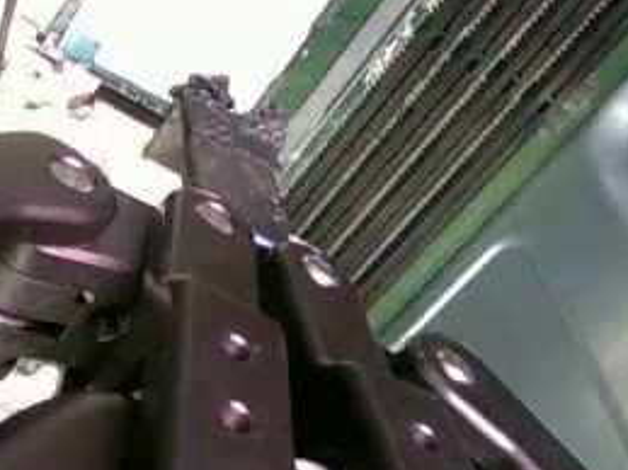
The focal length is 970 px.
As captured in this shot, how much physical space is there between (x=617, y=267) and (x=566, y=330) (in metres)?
0.02

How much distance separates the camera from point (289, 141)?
0.23 metres

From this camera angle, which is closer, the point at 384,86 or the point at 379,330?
the point at 384,86

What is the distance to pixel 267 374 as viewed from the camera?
0.09m

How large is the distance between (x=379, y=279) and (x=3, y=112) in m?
0.10

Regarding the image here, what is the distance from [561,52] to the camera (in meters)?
0.22

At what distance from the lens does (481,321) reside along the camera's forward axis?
0.24 metres

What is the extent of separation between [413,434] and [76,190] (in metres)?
0.05

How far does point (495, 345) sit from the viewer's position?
22.9cm

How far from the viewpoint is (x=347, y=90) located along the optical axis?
22.4cm

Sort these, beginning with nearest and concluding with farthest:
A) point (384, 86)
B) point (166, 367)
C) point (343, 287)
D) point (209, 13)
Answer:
point (166, 367)
point (343, 287)
point (209, 13)
point (384, 86)

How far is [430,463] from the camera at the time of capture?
0.09 metres

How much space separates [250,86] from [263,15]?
0.054ft

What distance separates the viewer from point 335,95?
22.3cm

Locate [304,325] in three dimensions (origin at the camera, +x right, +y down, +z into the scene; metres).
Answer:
(-0.001, 0.011, 0.114)

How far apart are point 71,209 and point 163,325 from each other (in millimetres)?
21

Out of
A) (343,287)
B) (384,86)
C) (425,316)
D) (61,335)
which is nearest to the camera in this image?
(61,335)

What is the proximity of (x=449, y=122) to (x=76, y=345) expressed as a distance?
5.47 inches

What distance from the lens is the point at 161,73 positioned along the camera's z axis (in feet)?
0.68

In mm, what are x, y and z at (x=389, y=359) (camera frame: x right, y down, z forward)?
(9, 16, 128)

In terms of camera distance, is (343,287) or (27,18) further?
(27,18)

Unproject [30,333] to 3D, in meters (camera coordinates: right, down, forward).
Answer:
(-0.032, 0.011, 0.106)

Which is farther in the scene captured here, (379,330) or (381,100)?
(379,330)
